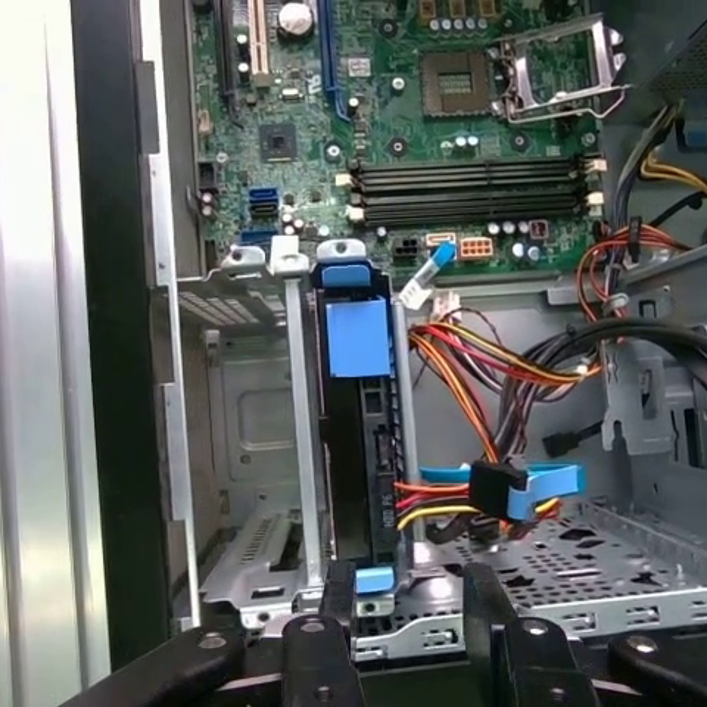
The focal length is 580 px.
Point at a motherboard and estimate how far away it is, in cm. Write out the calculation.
Location: (352, 121)
Endpoints: (198, 139), (597, 139)
Size in the image = 597 - 198 = 399 px
Real size ≈ 24.5 cm
Distance from the camera = focal length * real size / size in the image = 580 * 24.5 / 399 = 35.6 cm
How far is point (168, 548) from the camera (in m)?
0.186
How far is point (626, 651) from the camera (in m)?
0.103
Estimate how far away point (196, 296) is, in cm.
23.8
